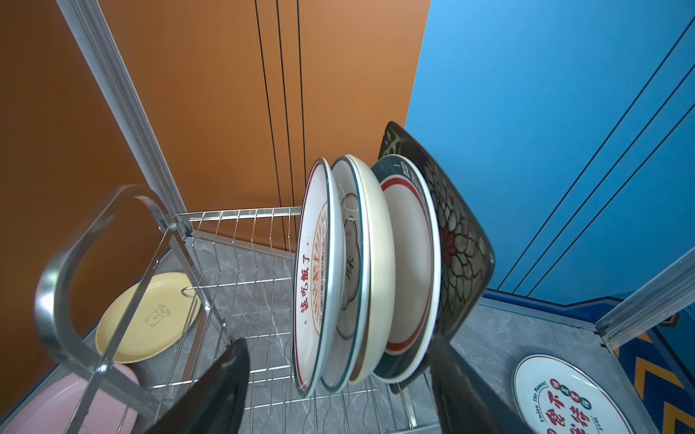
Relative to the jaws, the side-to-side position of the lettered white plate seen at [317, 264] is 2 cm to the left.
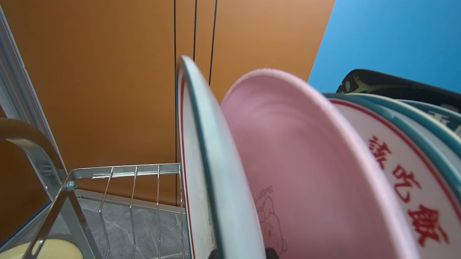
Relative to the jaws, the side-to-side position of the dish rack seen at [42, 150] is 16 cm to the left.
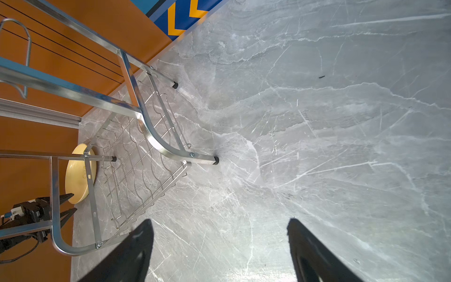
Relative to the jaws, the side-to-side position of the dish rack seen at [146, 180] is 19 cm to the left.
